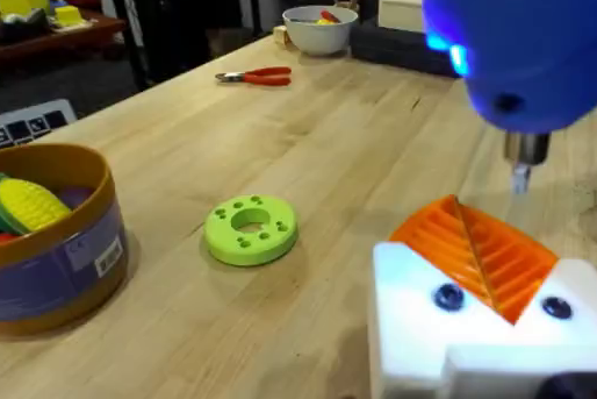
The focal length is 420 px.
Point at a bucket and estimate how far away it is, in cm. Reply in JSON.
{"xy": [49, 276], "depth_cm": 29.7}
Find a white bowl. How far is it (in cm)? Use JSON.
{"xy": [318, 27], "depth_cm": 80.4}
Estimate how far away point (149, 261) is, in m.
0.392
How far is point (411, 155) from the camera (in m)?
0.558
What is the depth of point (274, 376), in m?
0.304
